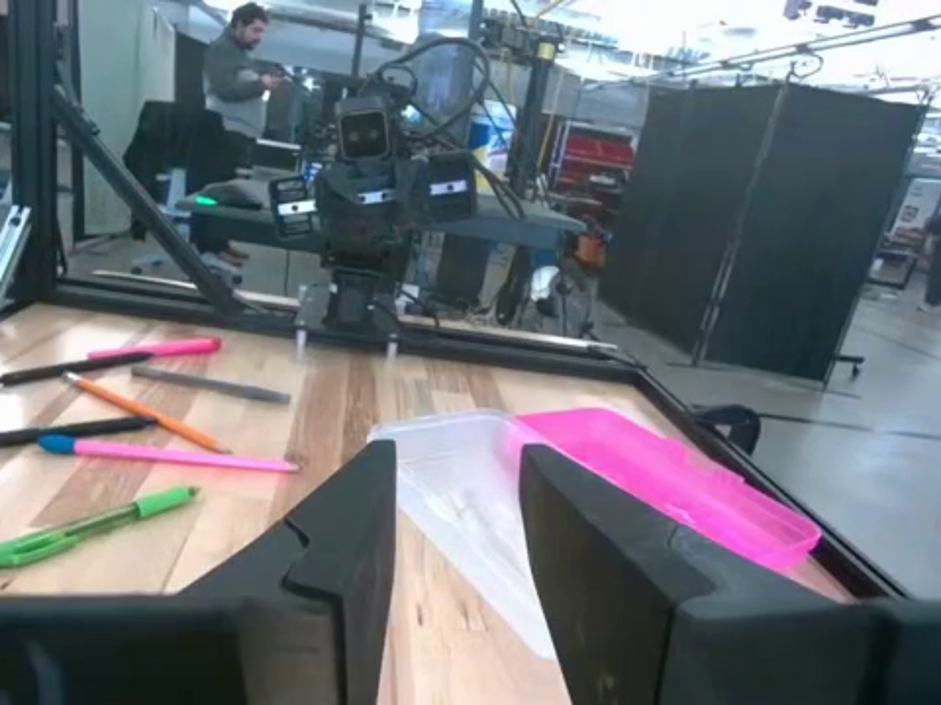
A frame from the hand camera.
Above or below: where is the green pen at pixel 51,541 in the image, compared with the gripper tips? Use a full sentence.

The green pen at pixel 51,541 appears below the gripper tips in the image.

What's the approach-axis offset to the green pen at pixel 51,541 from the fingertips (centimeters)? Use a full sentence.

The approach depth from the fingertips to the green pen at pixel 51,541 is about 19.4 cm.

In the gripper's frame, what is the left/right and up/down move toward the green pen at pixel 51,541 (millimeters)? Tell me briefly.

Go 201 mm left and 161 mm down.

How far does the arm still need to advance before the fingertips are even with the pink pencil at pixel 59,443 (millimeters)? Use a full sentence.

Along the tool axis, the pink pencil at pixel 59,443 sits beyond the tool tip by 294 mm.

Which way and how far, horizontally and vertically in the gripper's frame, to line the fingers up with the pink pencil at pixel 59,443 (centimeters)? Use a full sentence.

It's 24.6 cm left and 15.4 cm down in the gripper's frame.

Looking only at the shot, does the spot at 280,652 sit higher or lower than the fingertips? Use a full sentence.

In the shot, the spot at 280,652 appears lower than the fingertips.

